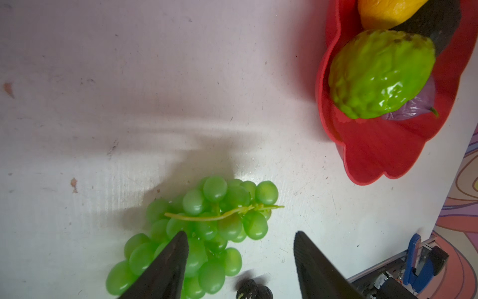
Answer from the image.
Operator: If pixels are streamed from the bottom row upward, does the bumpy green fruit at [382, 65] arrive after the yellow fruit at [382, 14]?
Robot: no
Operator: Suppose the image is mirrored top-to-bottom; is the bumpy green fruit at [382, 65] then positioned higher in it than the yellow fruit at [382, 14]?
Robot: yes
